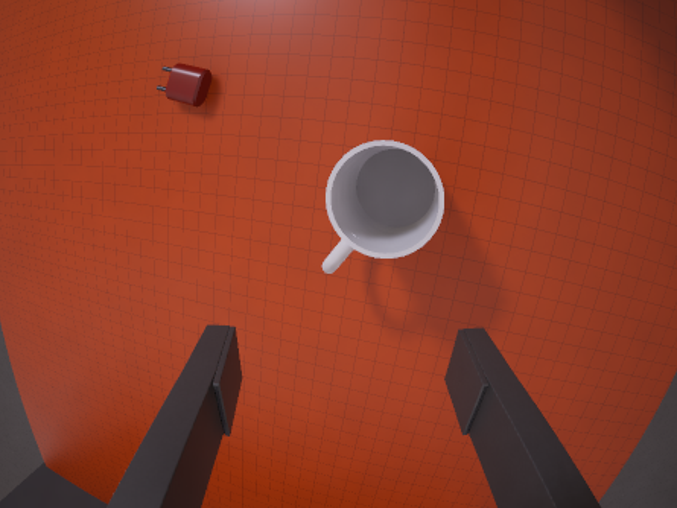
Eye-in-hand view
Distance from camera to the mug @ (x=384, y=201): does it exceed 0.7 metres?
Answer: No
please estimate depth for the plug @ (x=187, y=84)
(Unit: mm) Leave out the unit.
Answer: 303
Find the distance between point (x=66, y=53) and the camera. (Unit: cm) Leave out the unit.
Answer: 34.1
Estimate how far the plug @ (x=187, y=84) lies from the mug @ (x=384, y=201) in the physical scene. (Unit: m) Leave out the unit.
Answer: 0.195
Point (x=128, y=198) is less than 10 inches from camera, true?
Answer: No
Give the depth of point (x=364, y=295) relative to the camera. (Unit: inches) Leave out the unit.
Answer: 13.3
